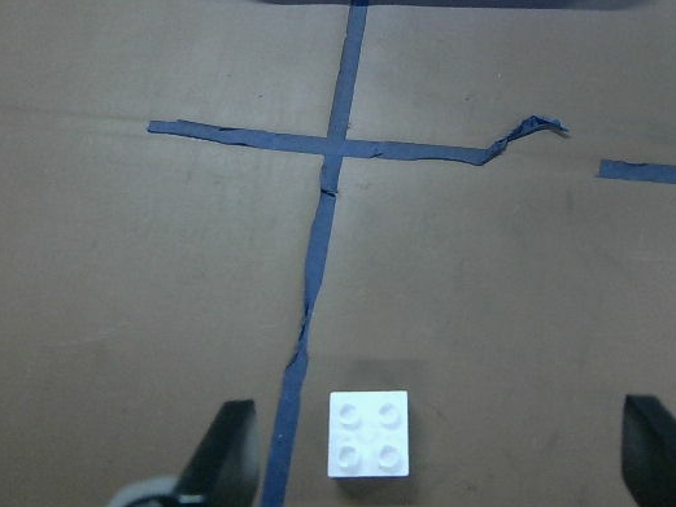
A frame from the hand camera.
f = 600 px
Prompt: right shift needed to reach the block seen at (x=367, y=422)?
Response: no

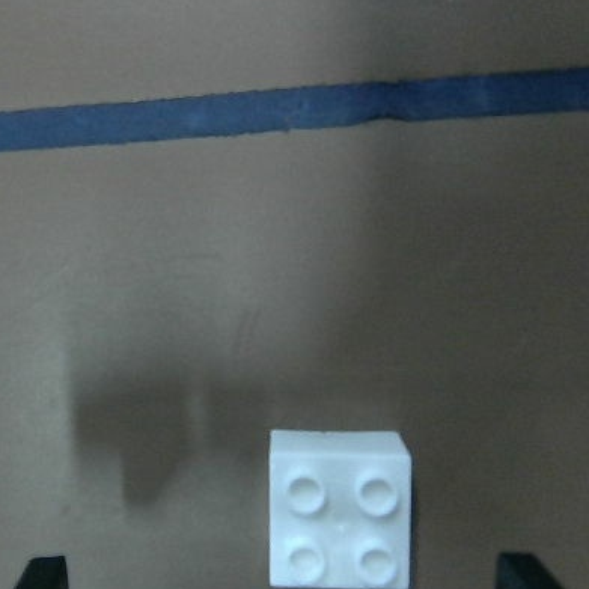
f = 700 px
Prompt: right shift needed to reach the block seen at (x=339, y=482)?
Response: yes

